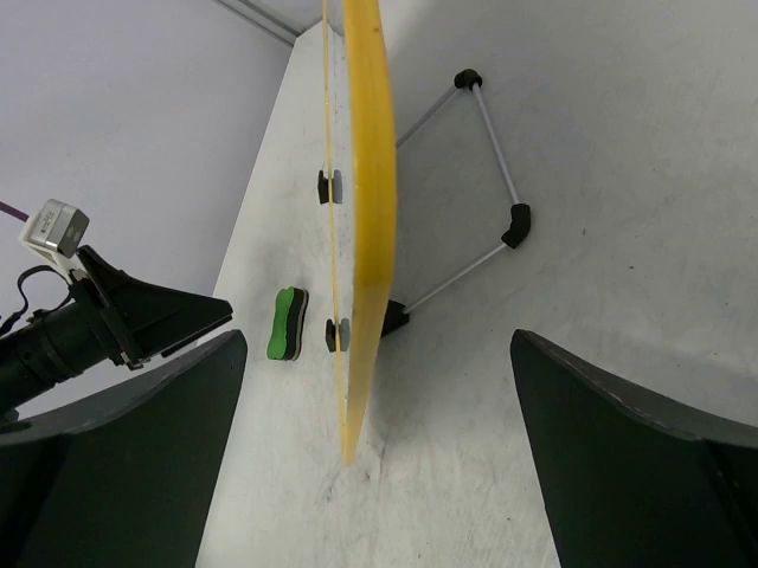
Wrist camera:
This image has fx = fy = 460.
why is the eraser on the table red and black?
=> It isn't red, it's green and black.
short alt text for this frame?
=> A wrist camera looks past open gripper jaws at a yellow-edged board on a pale surface, with another robot arm at left.
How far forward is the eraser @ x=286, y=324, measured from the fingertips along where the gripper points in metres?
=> Along the tool axis, the eraser @ x=286, y=324 sits beyond the tool tip by 0.176 metres.
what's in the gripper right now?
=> Nothing, the two dark jaws are open and empty.
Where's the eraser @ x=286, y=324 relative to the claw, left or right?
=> Relative to the end effector, the eraser @ x=286, y=324 falls on the left.
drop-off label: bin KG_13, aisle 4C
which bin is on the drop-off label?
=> The bin is KG_13.
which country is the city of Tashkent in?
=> Uzbekistan
